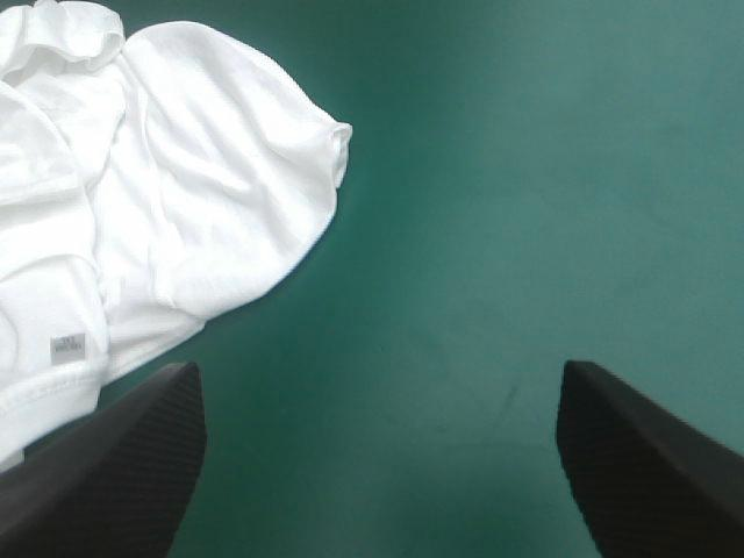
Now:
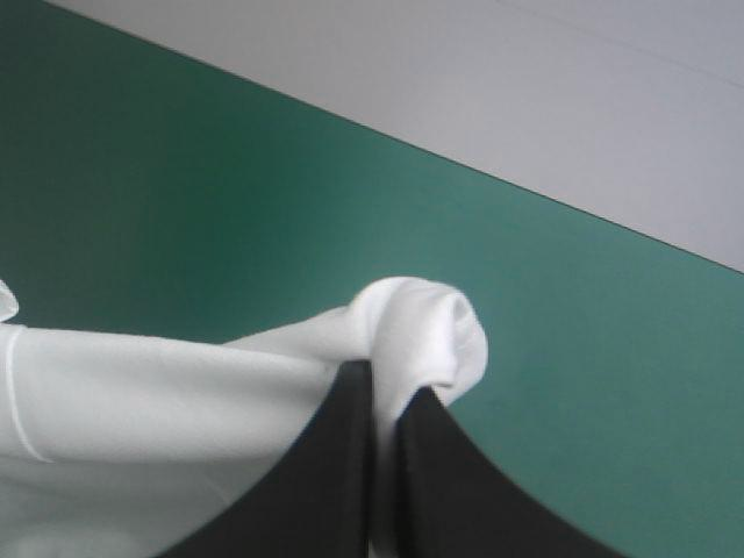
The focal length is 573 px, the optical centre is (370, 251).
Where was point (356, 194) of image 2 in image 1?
out of view
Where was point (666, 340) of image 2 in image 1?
out of view
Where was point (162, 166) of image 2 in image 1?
out of view
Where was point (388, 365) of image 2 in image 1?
moved
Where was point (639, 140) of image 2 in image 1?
out of view
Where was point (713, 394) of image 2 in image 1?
out of view
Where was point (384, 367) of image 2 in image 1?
moved
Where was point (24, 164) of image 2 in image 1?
out of view
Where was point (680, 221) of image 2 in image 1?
out of view
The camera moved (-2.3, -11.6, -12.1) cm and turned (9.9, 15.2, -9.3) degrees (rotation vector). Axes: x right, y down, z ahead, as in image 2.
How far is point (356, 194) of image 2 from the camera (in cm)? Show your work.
Match in image 1: out of view, so can't triangulate
Depth by eye ~ 57.3 cm
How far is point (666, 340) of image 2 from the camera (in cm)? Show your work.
Match in image 1: out of view, so can't triangulate
Depth by eye ~ 53.1 cm
